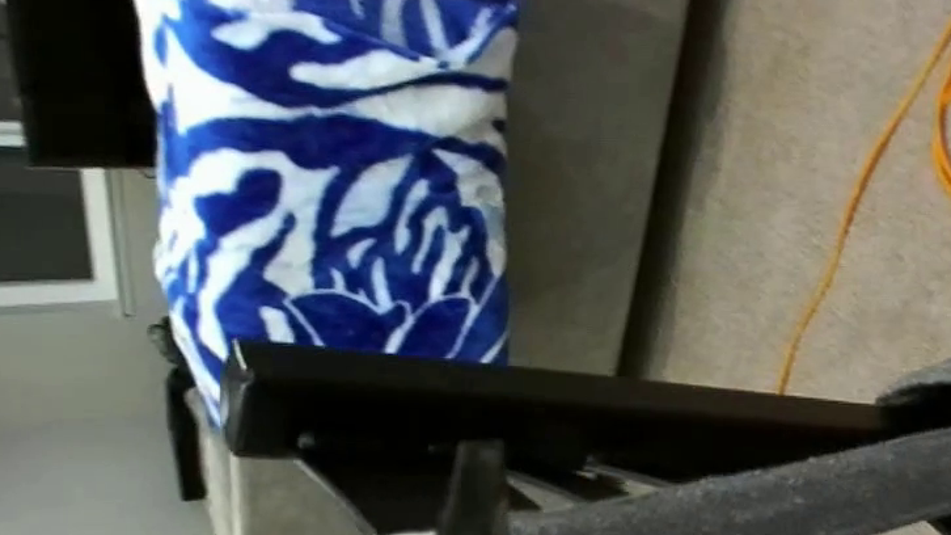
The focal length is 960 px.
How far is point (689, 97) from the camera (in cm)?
161.5
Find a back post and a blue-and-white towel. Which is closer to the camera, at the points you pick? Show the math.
Back post: pixel (535, 405), depth ≈ 28.8 cm
Blue-and-white towel: pixel (337, 163), depth ≈ 113.3 cm
Compare the depths: 28.8 < 113.3
Closer to the camera: back post
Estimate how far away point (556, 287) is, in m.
1.552
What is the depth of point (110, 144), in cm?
373.8
